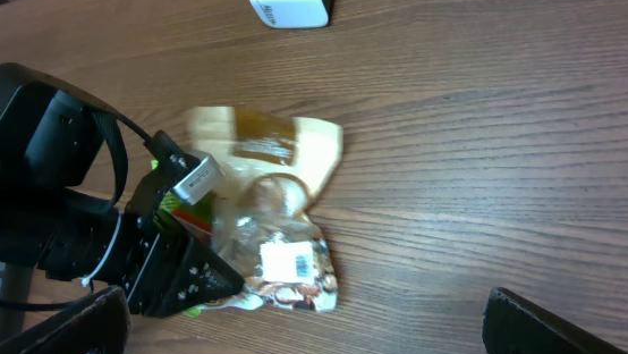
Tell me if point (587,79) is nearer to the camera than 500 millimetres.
Yes
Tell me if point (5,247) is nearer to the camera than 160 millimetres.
No
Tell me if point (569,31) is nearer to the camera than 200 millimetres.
No
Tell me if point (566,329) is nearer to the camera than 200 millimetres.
Yes
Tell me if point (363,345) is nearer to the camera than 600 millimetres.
Yes
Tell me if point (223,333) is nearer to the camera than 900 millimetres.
Yes
